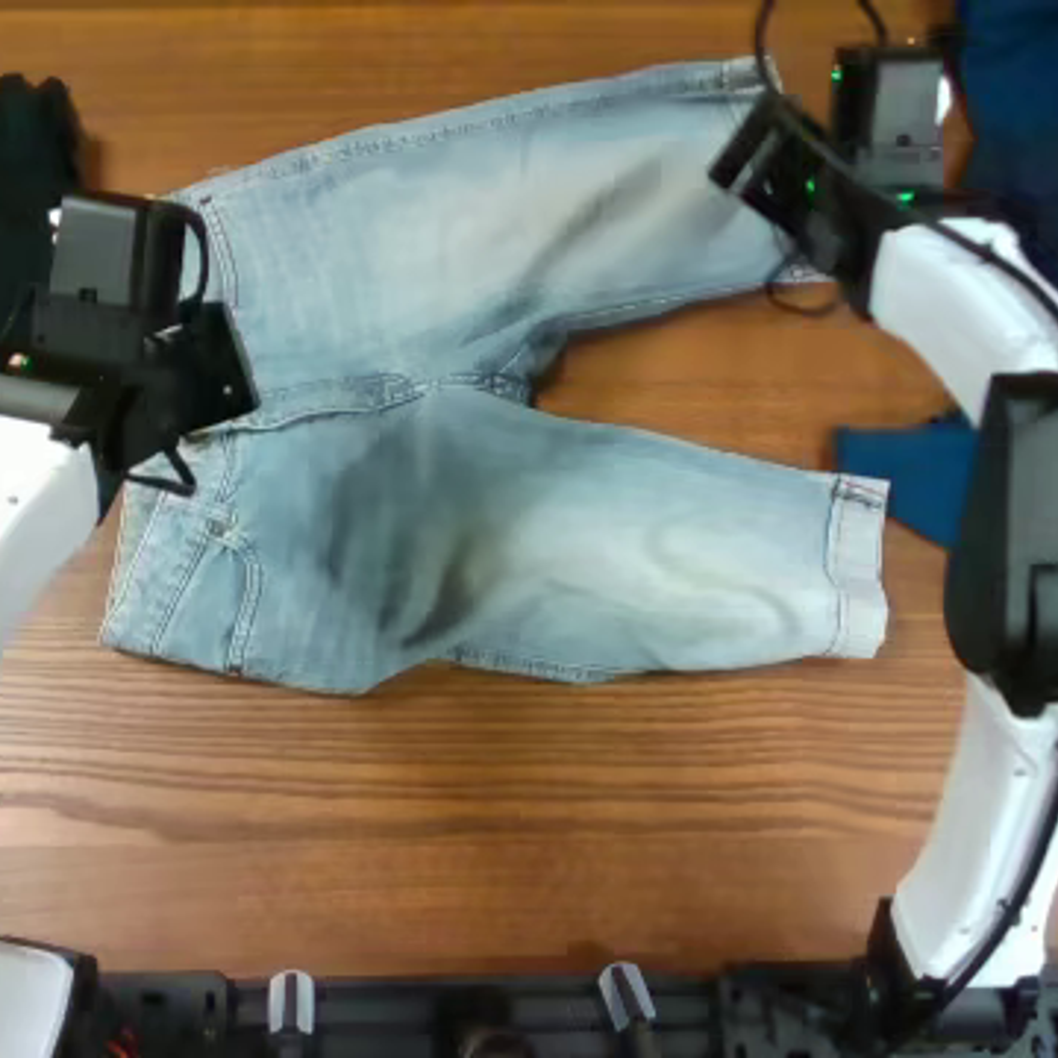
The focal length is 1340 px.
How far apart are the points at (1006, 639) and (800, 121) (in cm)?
44.5
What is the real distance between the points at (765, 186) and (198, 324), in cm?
38.9
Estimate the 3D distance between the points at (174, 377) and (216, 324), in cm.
5.8
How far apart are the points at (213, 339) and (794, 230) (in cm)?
40.0
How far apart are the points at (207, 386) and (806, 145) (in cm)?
42.2
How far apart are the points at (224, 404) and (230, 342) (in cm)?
3.4
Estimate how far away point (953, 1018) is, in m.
0.69
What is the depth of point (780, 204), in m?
0.88
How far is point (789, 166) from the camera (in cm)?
87.0
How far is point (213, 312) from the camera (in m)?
0.73
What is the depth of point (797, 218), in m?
0.86
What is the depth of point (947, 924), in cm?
65.5
